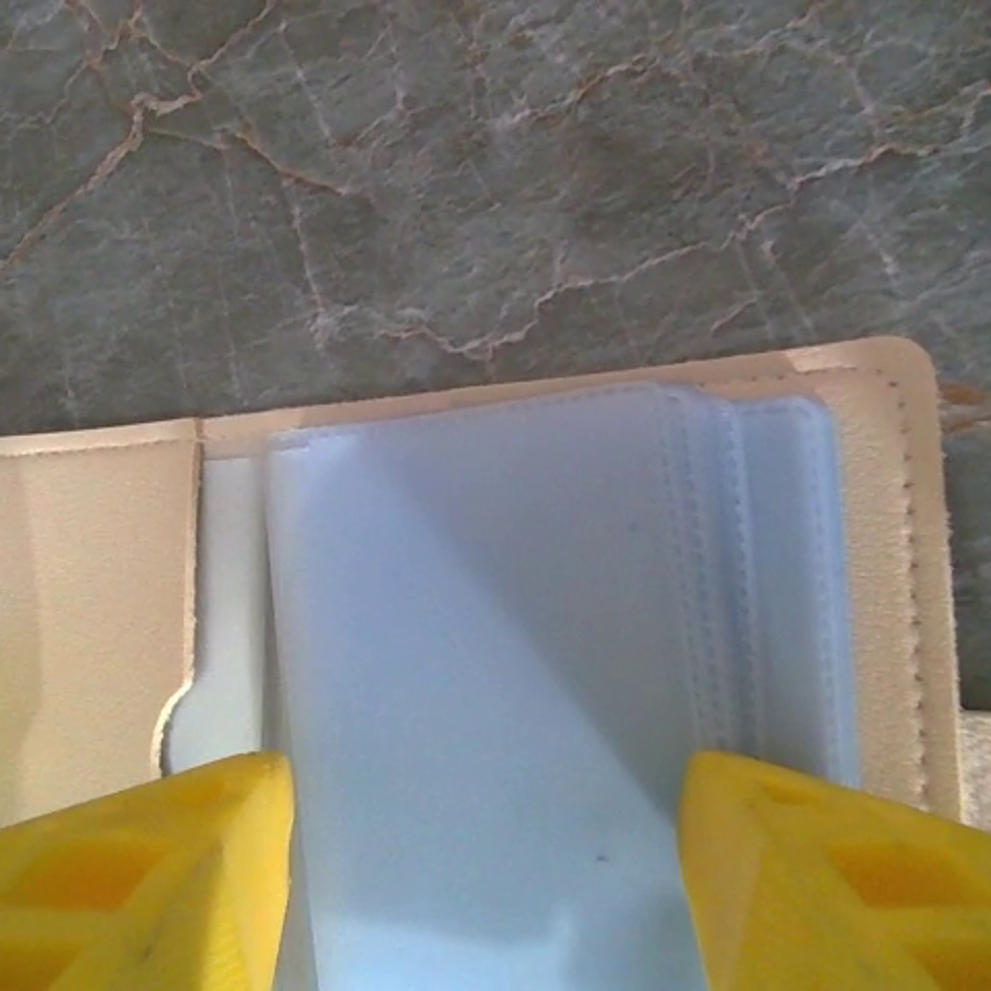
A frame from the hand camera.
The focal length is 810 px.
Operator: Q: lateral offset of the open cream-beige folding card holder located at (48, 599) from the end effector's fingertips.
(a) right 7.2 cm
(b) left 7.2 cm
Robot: b
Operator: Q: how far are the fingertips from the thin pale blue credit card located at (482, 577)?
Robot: 2.5 cm.
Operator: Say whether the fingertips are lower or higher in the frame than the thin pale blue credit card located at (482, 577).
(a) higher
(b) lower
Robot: b
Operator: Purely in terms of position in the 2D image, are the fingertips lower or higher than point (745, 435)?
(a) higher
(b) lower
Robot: b
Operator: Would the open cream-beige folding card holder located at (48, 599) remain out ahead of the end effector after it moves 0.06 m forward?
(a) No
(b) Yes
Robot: a
